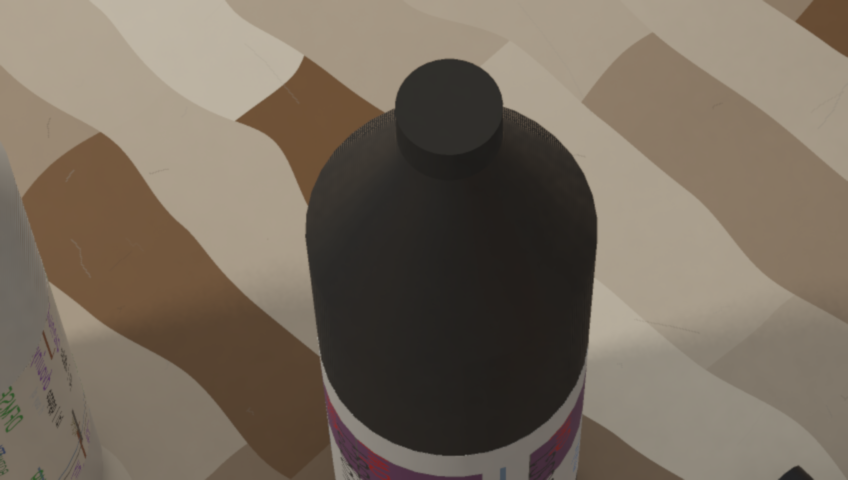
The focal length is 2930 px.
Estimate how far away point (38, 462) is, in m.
1.005
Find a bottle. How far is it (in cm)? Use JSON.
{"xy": [452, 288], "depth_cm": 84.4}
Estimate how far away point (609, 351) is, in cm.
111.3
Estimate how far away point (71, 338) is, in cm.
111.9
